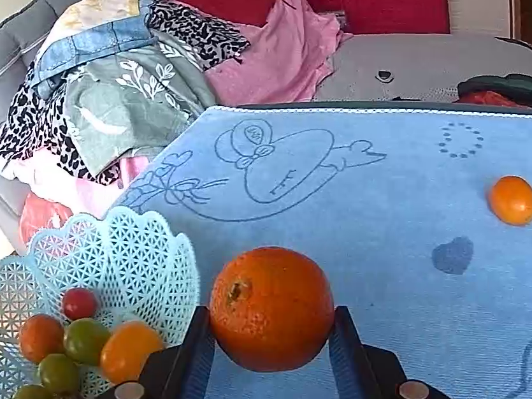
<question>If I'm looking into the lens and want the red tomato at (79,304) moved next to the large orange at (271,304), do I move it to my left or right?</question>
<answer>left</answer>
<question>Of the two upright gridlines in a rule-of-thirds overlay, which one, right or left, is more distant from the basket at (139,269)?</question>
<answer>right</answer>
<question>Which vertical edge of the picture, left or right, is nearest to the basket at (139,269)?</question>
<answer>left</answer>
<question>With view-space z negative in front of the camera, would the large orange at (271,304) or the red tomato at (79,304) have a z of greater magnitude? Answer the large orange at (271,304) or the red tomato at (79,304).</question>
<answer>the red tomato</answer>
